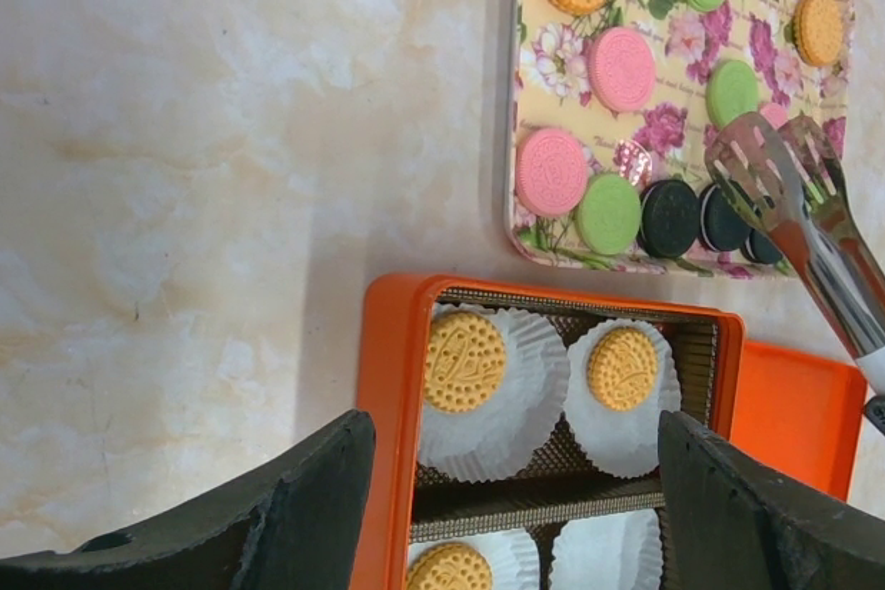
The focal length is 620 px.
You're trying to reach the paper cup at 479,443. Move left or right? Left.
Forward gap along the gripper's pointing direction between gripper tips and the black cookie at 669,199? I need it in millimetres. 218 mm.
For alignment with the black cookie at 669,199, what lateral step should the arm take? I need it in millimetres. 91 mm right.
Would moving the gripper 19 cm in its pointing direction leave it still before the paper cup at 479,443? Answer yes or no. No.
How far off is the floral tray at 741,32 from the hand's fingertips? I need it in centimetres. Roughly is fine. 36 cm.
